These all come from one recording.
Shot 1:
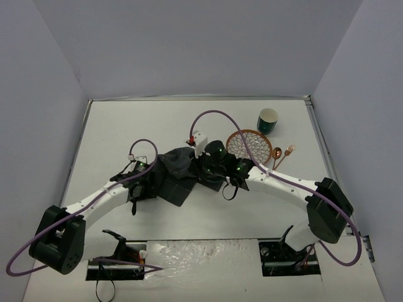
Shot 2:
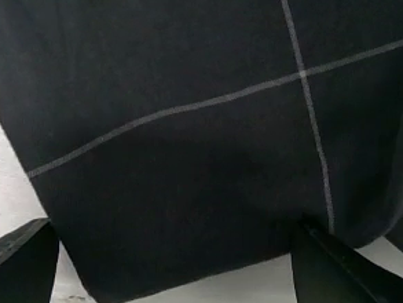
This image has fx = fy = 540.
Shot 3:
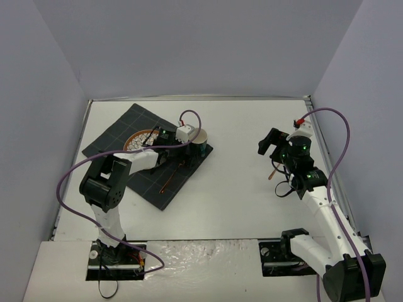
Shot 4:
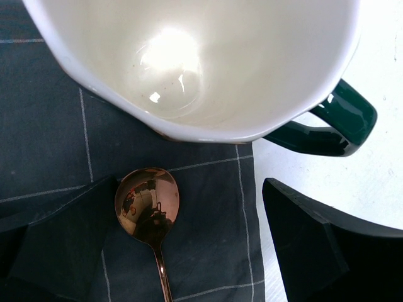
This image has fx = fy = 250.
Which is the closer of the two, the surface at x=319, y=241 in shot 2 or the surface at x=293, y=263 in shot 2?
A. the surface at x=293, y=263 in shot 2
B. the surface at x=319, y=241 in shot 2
B
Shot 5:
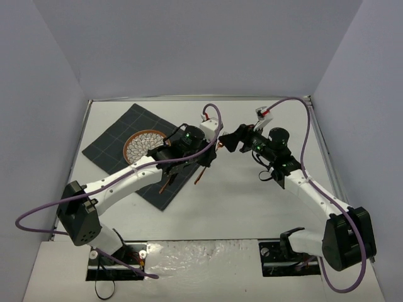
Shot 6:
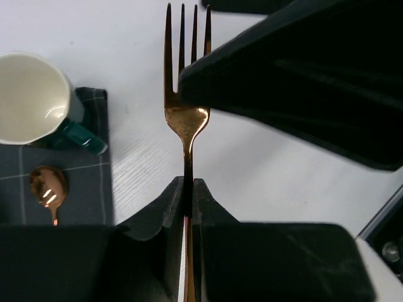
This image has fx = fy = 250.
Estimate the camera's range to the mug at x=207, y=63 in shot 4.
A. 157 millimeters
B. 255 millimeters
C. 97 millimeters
A
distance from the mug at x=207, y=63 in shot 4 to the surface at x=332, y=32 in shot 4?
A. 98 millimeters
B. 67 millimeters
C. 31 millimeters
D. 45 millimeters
A
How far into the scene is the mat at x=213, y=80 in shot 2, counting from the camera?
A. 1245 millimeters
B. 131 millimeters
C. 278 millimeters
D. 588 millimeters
B
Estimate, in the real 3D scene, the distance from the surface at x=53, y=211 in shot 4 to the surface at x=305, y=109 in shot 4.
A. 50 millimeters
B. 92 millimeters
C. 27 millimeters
B
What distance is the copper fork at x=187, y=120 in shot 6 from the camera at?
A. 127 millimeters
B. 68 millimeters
A
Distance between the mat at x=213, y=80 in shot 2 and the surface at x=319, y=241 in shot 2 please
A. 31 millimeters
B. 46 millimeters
B
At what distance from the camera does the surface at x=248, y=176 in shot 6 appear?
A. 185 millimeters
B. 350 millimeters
B
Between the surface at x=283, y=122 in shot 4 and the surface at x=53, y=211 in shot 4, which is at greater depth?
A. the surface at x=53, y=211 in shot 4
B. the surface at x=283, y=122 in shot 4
A
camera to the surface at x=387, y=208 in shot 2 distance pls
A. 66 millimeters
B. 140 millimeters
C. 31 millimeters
B
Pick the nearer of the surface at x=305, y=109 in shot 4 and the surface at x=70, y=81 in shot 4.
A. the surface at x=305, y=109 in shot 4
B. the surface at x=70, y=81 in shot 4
A
